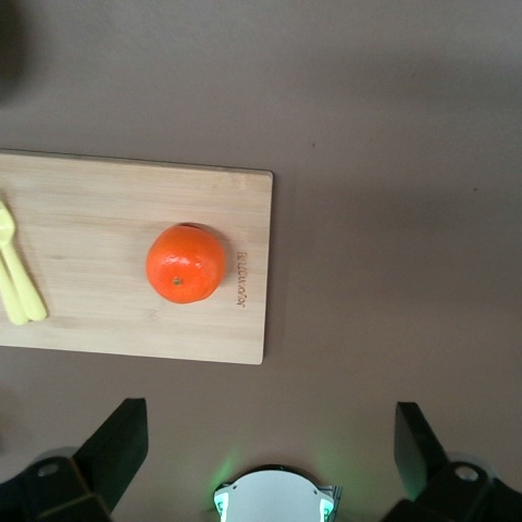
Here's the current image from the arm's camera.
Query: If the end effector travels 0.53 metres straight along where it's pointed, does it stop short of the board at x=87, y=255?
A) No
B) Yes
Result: A)
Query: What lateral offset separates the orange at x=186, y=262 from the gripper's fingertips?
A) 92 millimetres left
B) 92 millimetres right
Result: A)
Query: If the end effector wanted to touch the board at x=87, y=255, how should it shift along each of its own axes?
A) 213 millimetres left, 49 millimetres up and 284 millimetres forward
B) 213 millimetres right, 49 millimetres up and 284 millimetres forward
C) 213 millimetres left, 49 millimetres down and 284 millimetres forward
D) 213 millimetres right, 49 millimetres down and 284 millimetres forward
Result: A)
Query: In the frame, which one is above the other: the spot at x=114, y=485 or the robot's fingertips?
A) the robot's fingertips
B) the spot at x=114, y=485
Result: A)
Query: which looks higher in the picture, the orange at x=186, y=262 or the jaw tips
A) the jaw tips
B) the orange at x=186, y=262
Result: B)
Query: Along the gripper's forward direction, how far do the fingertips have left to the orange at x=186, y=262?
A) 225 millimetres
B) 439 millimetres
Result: A)
